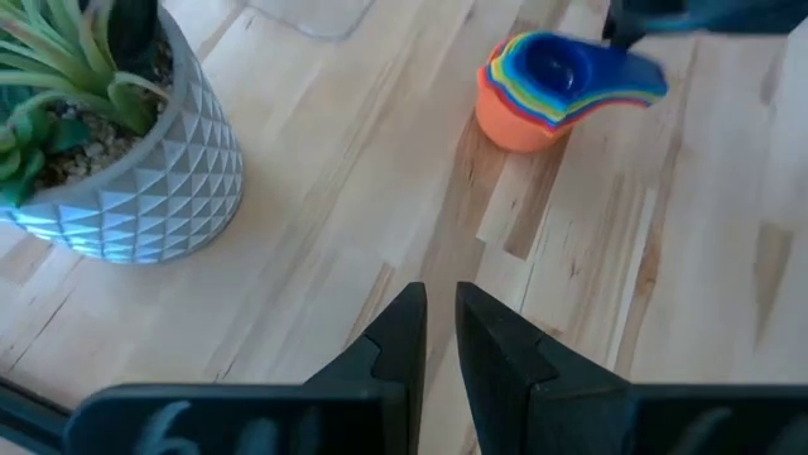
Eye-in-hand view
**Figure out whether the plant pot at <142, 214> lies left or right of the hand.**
left

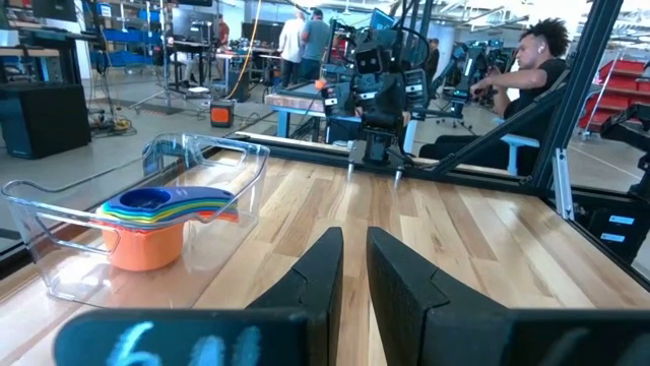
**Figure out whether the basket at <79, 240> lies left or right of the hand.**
left

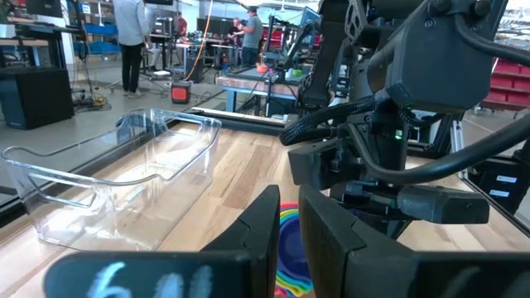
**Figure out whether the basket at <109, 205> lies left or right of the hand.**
left

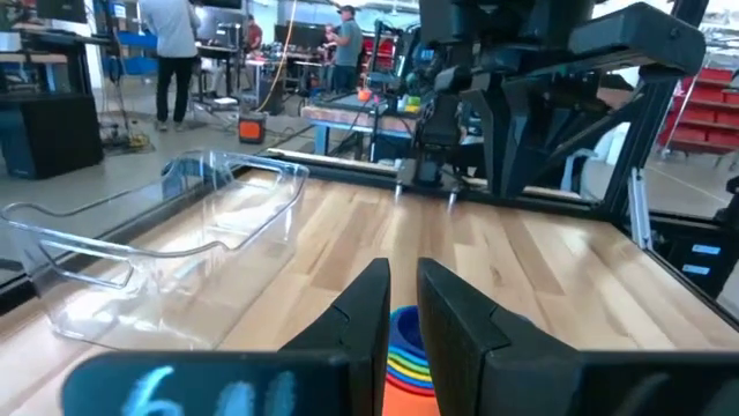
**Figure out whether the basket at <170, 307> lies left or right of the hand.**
left

